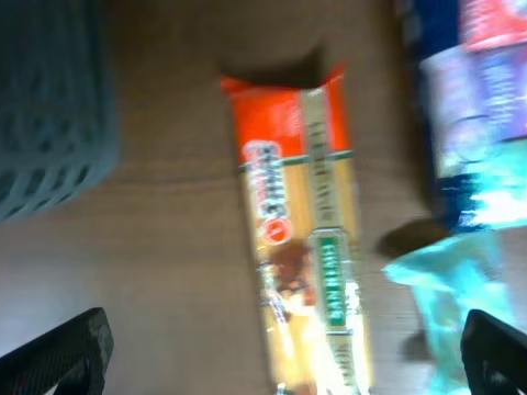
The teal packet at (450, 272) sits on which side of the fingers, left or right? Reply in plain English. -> To center on the teal packet at (450, 272), the arm must translate right.
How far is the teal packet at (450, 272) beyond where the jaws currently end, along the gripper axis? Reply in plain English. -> Along the gripper's pointing direction, the teal packet at (450, 272) lies ahead of the fingertips by 13.2 centimetres.
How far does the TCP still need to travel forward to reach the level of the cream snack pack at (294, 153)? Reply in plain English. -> Measured along the approach axis, the fingertips are short of the cream snack pack at (294, 153) by 16.9 centimetres.
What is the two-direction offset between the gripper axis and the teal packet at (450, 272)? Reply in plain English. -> In the gripper's own frame, pointing the fingers straight at the teal packet at (450, 272) calls for a shift of 11.2 centimetres right and 7.9 centimetres down.
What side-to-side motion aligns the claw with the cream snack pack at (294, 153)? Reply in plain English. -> To line the gripper up with the cream snack pack at (294, 153), it needs to move 0.4 centimetres right.
